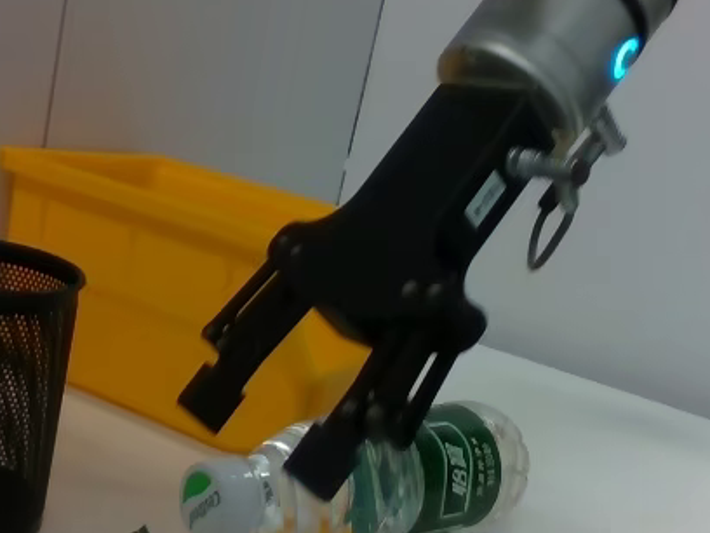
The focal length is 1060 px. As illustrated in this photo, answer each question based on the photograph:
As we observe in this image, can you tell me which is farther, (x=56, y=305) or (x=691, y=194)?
(x=691, y=194)

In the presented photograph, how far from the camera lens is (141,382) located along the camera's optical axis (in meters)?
0.555

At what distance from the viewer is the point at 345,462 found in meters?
0.340

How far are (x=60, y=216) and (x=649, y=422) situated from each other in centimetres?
45.5

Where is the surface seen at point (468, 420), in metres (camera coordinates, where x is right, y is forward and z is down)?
(0.053, 0.488, 0.071)

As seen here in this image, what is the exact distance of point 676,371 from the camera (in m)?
0.877

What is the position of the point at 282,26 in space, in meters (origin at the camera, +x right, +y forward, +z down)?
(-0.054, 0.801, -0.179)

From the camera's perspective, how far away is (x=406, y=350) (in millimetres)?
344

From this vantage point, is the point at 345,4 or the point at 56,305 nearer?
the point at 56,305

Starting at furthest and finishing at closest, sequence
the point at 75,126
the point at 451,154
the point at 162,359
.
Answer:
1. the point at 75,126
2. the point at 162,359
3. the point at 451,154

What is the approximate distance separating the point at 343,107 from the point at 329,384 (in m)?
0.457

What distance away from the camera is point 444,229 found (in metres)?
0.348

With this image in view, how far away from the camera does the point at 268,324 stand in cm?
37.5

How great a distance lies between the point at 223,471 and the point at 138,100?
0.341 m

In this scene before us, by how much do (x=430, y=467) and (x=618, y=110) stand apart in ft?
1.654

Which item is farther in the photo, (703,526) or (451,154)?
(703,526)

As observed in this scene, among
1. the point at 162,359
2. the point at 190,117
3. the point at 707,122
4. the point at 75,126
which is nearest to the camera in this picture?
the point at 162,359

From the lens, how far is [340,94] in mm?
914

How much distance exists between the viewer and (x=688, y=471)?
2.262ft

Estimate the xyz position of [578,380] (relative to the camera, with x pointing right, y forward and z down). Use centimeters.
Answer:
(18.1, 86.3, 9.3)

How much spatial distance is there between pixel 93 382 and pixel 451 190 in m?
0.296

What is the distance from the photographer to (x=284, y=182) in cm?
87.4

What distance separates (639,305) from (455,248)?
1.864 feet
